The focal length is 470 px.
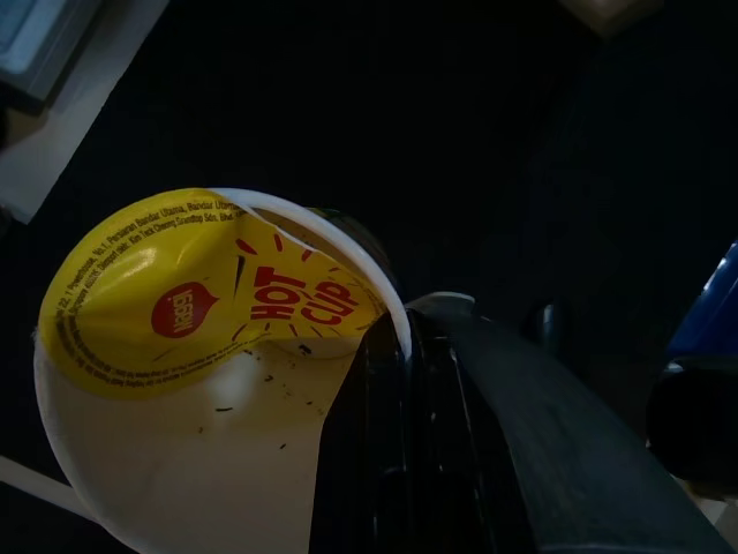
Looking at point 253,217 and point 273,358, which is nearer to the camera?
point 253,217

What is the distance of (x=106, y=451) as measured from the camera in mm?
105

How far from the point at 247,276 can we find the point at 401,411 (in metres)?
0.061

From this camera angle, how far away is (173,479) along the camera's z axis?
0.387 feet

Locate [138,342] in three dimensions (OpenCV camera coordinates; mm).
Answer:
(-55, 16, 109)

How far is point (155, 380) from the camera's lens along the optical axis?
122 mm

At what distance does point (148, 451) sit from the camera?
4.64 inches

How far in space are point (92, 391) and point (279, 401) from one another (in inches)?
2.25

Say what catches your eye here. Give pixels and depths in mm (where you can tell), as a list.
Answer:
- white noodle cup (173,461): 122 mm
- dark floor mat (461,149)

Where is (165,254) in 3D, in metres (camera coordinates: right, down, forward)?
(-0.043, -0.004, 0.098)

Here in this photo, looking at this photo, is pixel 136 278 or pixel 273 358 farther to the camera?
pixel 273 358

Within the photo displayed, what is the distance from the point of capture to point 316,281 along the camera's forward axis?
4.68 inches

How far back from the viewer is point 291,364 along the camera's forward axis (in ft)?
0.501

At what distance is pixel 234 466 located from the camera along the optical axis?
0.130 meters

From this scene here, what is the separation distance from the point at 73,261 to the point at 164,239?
0.017 metres

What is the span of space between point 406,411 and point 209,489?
0.074m

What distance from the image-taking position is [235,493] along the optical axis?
123 millimetres

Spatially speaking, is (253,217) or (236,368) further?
(236,368)
